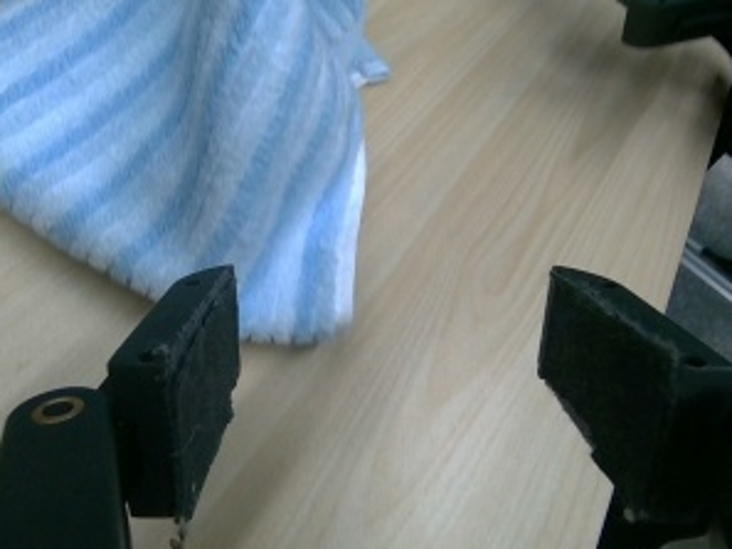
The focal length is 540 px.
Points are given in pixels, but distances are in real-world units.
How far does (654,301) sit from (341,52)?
0.17 meters

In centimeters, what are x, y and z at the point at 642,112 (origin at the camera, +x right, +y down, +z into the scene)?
(15.7, -9.3, 31.0)

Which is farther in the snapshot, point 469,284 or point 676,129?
point 676,129

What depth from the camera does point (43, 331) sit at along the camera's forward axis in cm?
14.5

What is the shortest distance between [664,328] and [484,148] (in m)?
0.18

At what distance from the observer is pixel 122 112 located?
157mm

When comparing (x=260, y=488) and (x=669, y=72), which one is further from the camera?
(x=669, y=72)

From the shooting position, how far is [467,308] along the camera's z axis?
20.0cm

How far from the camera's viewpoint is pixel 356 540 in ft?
0.49

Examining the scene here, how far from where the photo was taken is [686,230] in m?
0.27

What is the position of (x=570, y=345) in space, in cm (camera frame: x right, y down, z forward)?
(3.6, 1.2, 9.4)

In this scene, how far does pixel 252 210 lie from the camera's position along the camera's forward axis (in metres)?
0.15

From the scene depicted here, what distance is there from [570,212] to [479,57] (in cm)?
9.8

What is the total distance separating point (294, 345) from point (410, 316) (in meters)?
0.04

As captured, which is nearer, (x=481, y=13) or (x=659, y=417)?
(x=659, y=417)

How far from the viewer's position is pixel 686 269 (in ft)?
4.17

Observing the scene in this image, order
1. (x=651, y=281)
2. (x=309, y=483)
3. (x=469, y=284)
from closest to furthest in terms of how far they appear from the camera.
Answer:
(x=309, y=483), (x=469, y=284), (x=651, y=281)

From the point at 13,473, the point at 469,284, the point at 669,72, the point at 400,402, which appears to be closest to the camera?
the point at 13,473

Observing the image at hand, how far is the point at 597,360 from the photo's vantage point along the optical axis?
86 mm

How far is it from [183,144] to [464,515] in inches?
5.44

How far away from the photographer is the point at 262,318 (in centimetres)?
15.5

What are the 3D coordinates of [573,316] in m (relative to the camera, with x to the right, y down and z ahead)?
(0.036, 0.007, 0.094)

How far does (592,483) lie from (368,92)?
0.587 ft
